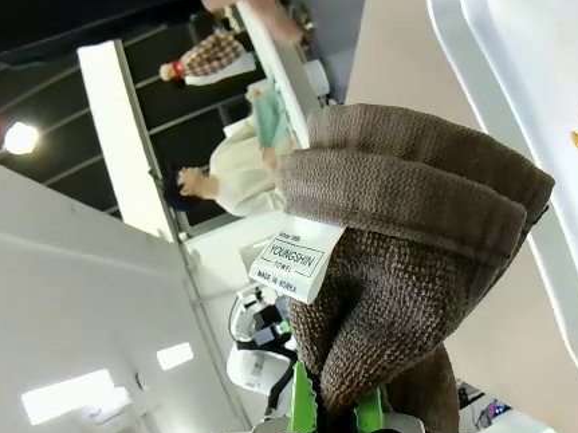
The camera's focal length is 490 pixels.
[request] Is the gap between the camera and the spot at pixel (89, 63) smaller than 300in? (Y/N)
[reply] Y.
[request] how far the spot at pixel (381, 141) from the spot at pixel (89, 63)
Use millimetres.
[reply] About 6804mm, straight-line.
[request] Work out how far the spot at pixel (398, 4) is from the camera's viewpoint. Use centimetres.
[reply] About 50.6cm.
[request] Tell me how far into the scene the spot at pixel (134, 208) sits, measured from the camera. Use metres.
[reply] Depth: 5.818m.
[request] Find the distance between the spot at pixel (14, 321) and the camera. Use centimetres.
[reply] The camera is 241.3cm from the spot at pixel (14, 321).
